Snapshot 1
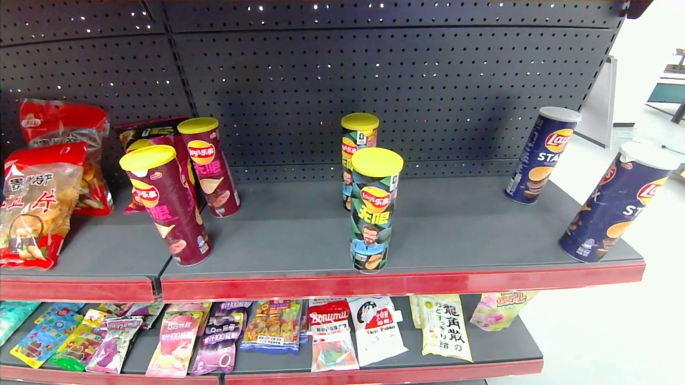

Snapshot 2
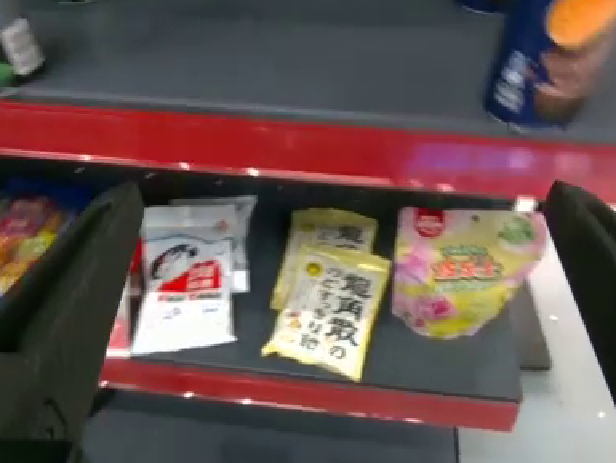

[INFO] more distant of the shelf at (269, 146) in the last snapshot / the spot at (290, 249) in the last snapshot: The spot at (290, 249) in the last snapshot
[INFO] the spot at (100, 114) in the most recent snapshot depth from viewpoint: 37 cm
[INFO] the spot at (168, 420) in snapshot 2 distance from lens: 106 cm
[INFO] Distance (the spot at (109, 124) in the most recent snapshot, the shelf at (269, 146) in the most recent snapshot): 12 cm
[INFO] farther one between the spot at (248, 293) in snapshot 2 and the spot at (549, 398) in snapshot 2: The spot at (549, 398) in snapshot 2
